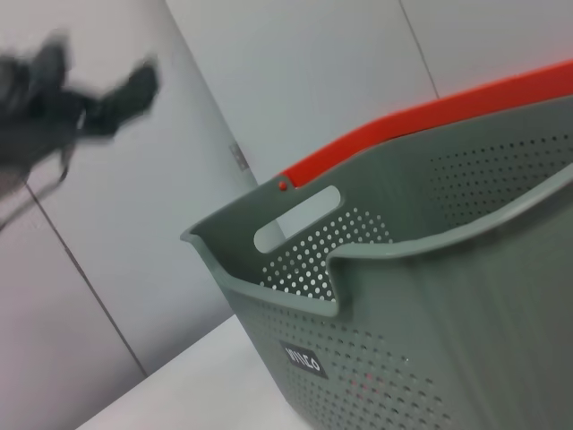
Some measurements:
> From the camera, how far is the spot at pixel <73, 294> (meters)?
0.767 meters.
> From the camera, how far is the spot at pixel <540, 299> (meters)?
0.221 meters.
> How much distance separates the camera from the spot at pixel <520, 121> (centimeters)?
44.2 centimeters.
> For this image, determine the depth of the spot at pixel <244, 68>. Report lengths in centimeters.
71.9 centimeters.
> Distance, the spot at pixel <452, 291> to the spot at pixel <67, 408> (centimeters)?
71.3 centimeters.
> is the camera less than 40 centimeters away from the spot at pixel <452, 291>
Yes.
